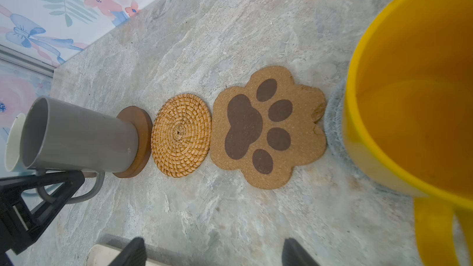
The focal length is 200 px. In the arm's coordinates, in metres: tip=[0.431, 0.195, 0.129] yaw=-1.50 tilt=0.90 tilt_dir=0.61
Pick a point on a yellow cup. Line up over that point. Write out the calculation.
Yellow cup: at (426, 111)
Going straight down, the gripper lands at: (276, 221)
Gap right in the picture ≈ 0.112 m
Gap up in the picture ≈ 0.073 m
Picture right, in the arm's axes = (cos(yaw), sin(yaw)) = (cos(-1.50), sin(-1.50)) = (0.071, -0.997)
Picture up, in the arm's axes = (-sin(yaw), cos(yaw)) = (0.997, 0.071)
Move = gap right × picture right + gap up × picture up = 0.112 × (0.071, -0.997) + 0.073 × (0.997, 0.071) = (0.081, -0.106) m
Target = tip + move = (0.431, 0.195) + (0.081, -0.106) = (0.512, 0.089) m
Length of the move = √(0.081² + (-0.106)²) = 0.133 m
Already lined up (within 0.02 m)? 0.133 ≥ 0.02, so no
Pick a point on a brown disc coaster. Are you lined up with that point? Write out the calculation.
Brown disc coaster: at (180, 141)
Going straight down, the gripper lands at: (276, 221)
Gap right in the picture ≈ -0.117 m
Gap up in the picture ≈ 0.088 m
Picture right, in the arm's axes = (cos(yaw), sin(yaw)) = (cos(-1.50), sin(-1.50)) = (0.071, -0.997)
Picture up, in the arm's axes = (-sin(yaw), cos(yaw)) = (0.997, 0.071)
Move = gap right × picture right + gap up × picture up = -0.117 × (0.071, -0.997) + 0.088 × (0.997, 0.071) = (0.079, 0.123) m
Target = tip + move = (0.431, 0.195) + (0.079, 0.123) = (0.510, 0.318) m
Length of the move = √(0.079² + 0.123²) = 0.146 m
Lined up (within 0.02 m)? 0.146 ≥ 0.02, so no
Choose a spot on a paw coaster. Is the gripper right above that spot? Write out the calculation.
Paw coaster: at (268, 137)
Going straight down, the gripper lands at: (276, 221)
Gap right in the picture ≈ 0.001 m
Gap up in the picture ≈ 0.074 m
Picture right, in the arm's axes = (cos(yaw), sin(yaw)) = (cos(-1.50), sin(-1.50)) = (0.071, -0.997)
Picture up, in the arm's axes = (-sin(yaw), cos(yaw)) = (0.997, 0.071)
Move = gap right × picture right + gap up × picture up = 0.001 × (0.071, -0.997) + 0.074 × (0.997, 0.071) = (0.074, 0.004) m
Target = tip + move = (0.431, 0.195) + (0.074, 0.004) = (0.505, 0.199) m
Length of the move = √(0.074² + 0.004²) = 0.074 m
Lined up (within 0.02 m)? 0.074 ≥ 0.02, so no
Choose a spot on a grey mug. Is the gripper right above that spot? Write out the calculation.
Grey mug: at (71, 137)
Going straight down, the gripper lands at: (276, 221)
Gap right in the picture ≈ -0.193 m
Gap up in the picture ≈ 0.083 m
Picture right, in the arm's axes = (cos(yaw), sin(yaw)) = (cos(-1.50), sin(-1.50)) = (0.071, -0.997)
Picture up, in the arm's axes = (-sin(yaw), cos(yaw)) = (0.997, 0.071)
Move = gap right × picture right + gap up × picture up = -0.193 × (0.071, -0.997) + 0.083 × (0.997, 0.071) = (0.069, 0.198) m
Target = tip + move = (0.431, 0.195) + (0.069, 0.198) = (0.500, 0.393) m
Length of the move = √(0.069² + 0.198²) = 0.210 m
Lined up (within 0.02 m)? 0.210 ≥ 0.02, so no
